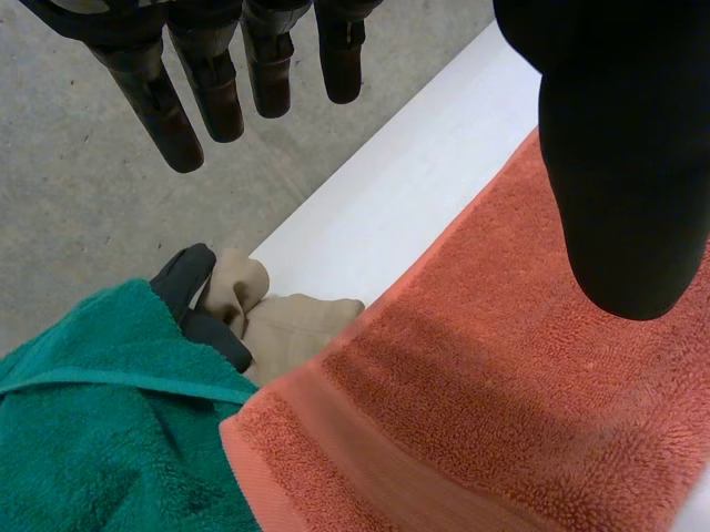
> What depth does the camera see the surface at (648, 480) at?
around 6 in
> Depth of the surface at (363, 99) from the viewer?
around 29 in
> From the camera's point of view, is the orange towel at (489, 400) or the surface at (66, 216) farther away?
the surface at (66, 216)
